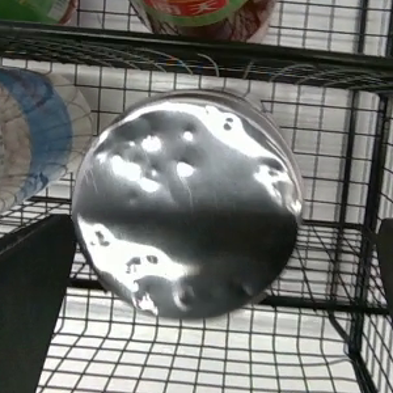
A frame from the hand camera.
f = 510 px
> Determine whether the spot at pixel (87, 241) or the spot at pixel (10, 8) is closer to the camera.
spot at pixel (87, 241)
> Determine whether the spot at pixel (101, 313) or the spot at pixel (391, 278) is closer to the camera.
spot at pixel (391, 278)
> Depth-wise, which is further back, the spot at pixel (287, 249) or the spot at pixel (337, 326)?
spot at pixel (337, 326)
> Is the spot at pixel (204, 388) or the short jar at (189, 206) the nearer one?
short jar at (189, 206)
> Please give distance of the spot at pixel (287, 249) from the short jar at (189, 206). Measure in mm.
25
